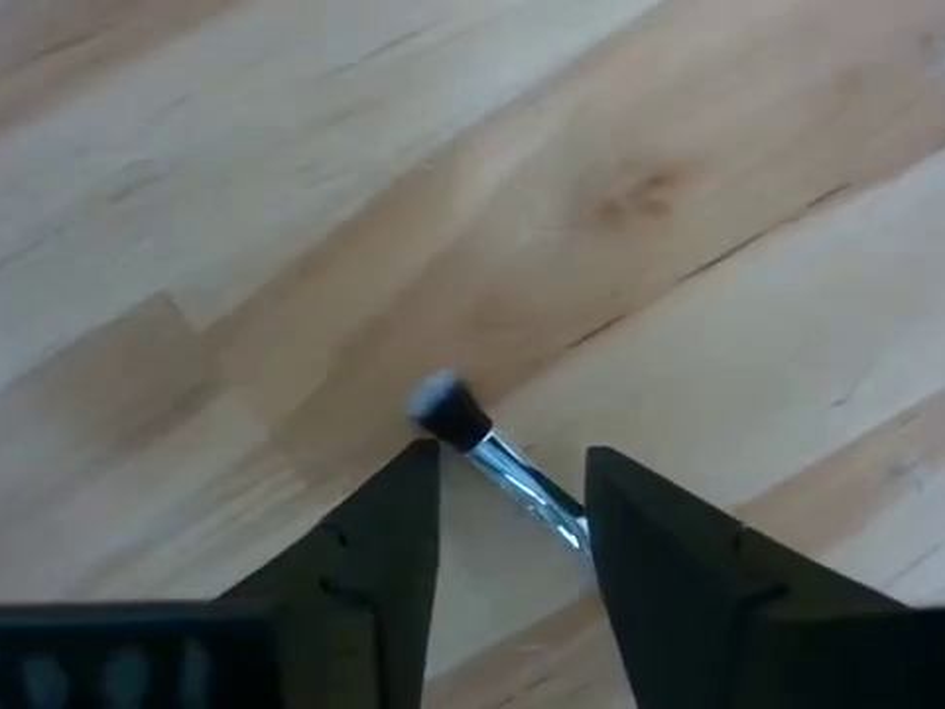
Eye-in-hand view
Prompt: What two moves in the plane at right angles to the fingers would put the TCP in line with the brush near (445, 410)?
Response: Move the gripper 1.2 cm left and 1.1 cm up.

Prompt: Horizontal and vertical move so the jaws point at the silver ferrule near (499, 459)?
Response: Needs 0.3 cm left and 0.1 cm up to point at the silver ferrule near (499, 459).

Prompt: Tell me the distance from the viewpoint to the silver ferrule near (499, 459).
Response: 11.0 cm, roughly.

